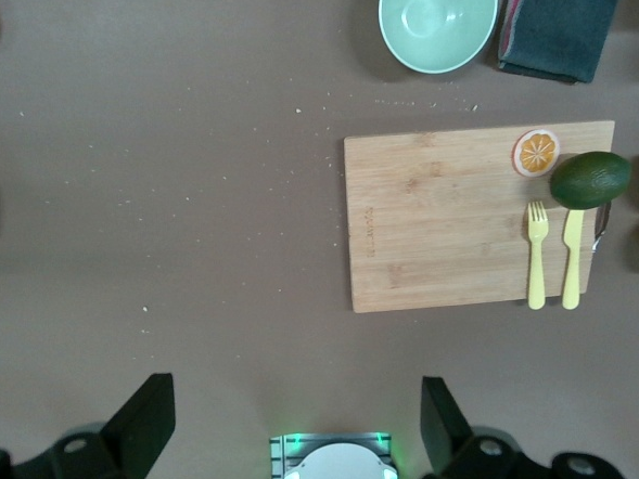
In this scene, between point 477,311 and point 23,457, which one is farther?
point 23,457

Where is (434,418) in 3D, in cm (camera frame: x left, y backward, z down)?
(-3.5, -12.9, 5.5)

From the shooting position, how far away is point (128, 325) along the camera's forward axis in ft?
1.96

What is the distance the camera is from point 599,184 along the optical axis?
457mm

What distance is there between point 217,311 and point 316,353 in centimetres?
15.5

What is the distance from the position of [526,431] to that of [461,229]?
393 mm

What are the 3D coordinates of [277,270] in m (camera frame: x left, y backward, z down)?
(0.057, -0.570, 0.042)

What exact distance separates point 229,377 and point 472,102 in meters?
0.51

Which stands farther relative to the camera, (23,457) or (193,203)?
(23,457)

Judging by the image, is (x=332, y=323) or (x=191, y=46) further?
(x=332, y=323)

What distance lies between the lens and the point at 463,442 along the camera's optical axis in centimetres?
11.1

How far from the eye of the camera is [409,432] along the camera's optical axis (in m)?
0.68

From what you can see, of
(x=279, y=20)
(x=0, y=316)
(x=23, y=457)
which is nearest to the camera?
(x=279, y=20)

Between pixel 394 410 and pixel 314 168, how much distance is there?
40.1 centimetres

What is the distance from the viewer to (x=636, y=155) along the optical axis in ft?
1.71

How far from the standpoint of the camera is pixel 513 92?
0.49m

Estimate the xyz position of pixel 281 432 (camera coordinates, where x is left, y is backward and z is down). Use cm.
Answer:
(6.0, -67.1, 30.8)

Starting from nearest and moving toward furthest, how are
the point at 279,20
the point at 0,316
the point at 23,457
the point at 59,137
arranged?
1. the point at 279,20
2. the point at 59,137
3. the point at 0,316
4. the point at 23,457

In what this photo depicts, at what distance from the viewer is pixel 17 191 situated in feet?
1.72

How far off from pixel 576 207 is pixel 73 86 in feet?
1.98

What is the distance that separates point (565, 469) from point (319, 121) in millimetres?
453

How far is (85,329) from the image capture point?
598mm

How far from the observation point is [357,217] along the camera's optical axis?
20.80 inches
